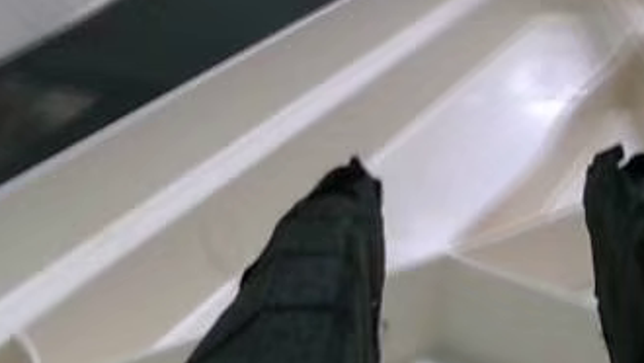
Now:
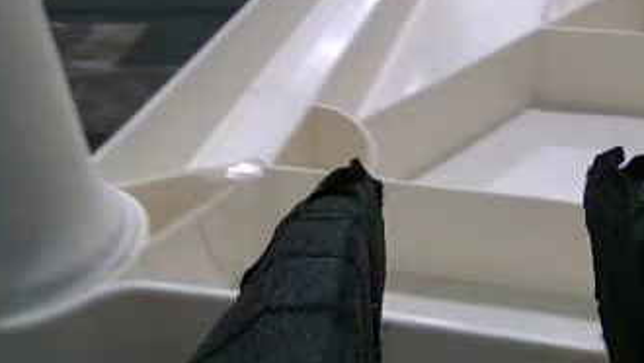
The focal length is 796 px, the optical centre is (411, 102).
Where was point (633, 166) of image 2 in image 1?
on the gripper
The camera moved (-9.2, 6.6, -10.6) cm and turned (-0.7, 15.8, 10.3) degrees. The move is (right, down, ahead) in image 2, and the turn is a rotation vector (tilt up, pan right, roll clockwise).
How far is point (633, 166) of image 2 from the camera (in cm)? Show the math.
Same point in image 1: it moves with the camera, so can't triangulate
Estimated depth: about 9.2 cm
